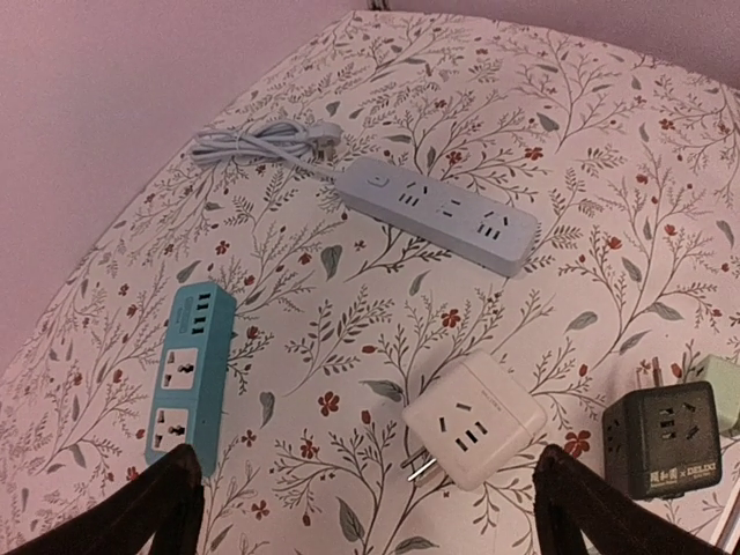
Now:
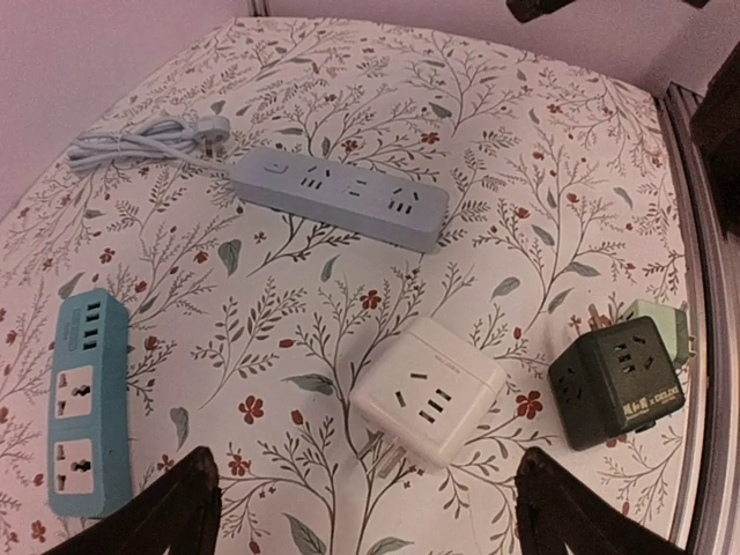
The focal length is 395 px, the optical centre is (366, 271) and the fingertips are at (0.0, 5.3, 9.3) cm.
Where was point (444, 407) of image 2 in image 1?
[479, 439]
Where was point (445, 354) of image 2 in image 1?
[492, 391]
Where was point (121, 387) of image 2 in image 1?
[222, 368]
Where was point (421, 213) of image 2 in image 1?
[508, 239]
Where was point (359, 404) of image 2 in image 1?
[406, 422]
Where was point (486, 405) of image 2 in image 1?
[519, 444]
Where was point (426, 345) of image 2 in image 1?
[476, 379]
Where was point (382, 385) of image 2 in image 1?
[428, 409]
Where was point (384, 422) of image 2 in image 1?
[425, 442]
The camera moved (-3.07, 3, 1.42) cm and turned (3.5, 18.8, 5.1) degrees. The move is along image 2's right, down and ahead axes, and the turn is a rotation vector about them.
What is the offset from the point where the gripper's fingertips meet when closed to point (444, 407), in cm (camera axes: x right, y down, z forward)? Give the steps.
Match in image 1: (479, 439)
Lens distortion: too large to triangulate
Depth ~ 16.6 cm
Right of the camera ~ 3.4 cm
Down from the camera ~ 6.1 cm
Offset = (right, down, depth) - fingertips = (3.4, 6.1, 16.6) - (0.0, 5.3, 9.3) = (3.4, 0.8, 7.3) cm
Between the fingers? no
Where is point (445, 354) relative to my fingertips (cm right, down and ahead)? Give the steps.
Match in image 1: (492, 391)
Lens distortion: too large to triangulate
Depth ~ 17.9 cm
Right of the camera ~ 3.7 cm
Down from the camera ~ 3.9 cm
Offset = (right, down, depth) - fingertips = (3.7, 3.9, 17.9) - (0.0, 5.3, 9.3) = (3.7, -1.4, 8.6) cm
Between the fingers? no
